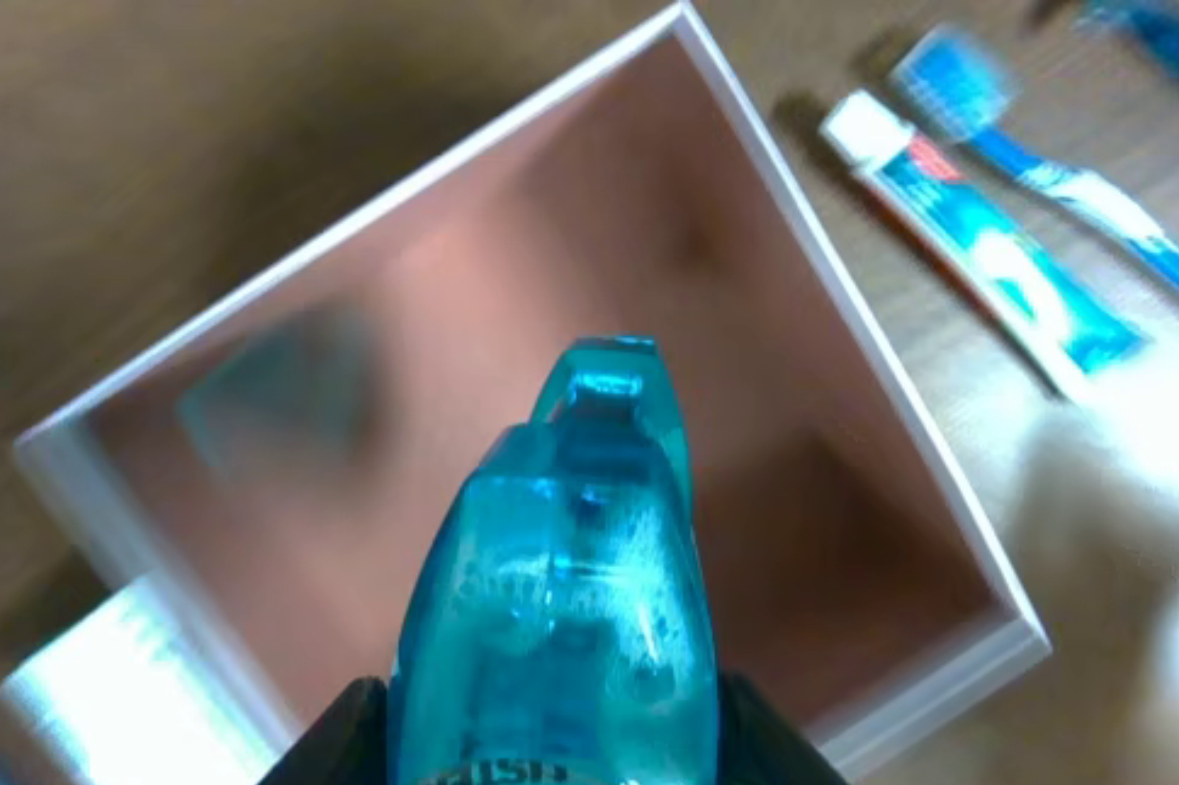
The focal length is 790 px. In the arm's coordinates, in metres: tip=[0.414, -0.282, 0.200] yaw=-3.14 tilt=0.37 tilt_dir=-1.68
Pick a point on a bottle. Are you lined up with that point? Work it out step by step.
Bottle: at (553, 684)
Going straight down, the gripper lands at: (552, 718)
Offset right in the picture: about -0.001 m
Offset up in the picture: about 0.012 m
Picture right, in the arm's axes = (cos(yaw), sin(yaw)) = (cos(-3.14), sin(-3.14)) = (-1.000, -0.002)
Picture up, in the arm's axes = (-sin(yaw), cos(yaw)) = (0.002, -1.000)
Move = offset right * picture right + offset up * picture up = -0.001 * (-1.000, -0.002) + 0.012 * (0.002, -1.000) = (0.001, -0.012) m
Target = tip + move = (0.414, -0.282) + (0.001, -0.012) = (0.415, -0.294) m
Distance to move = sqrt(0.001^2 + (-0.012)^2) = 0.012 m
Lined up (within 0.02 m)? 0.012 < 0.02, so yes
